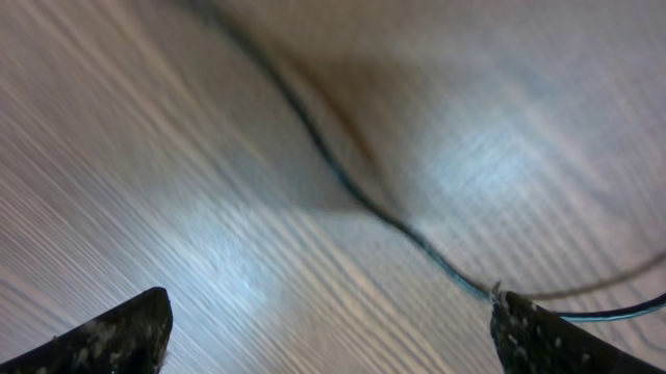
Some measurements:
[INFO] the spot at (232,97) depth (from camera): 16.3 cm.
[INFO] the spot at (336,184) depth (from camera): 17.4 cm.
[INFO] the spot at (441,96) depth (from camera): 15.7 cm.
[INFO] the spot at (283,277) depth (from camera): 19.3 cm.
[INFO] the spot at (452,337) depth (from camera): 19.9 cm.
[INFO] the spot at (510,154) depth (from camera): 16.4 cm.
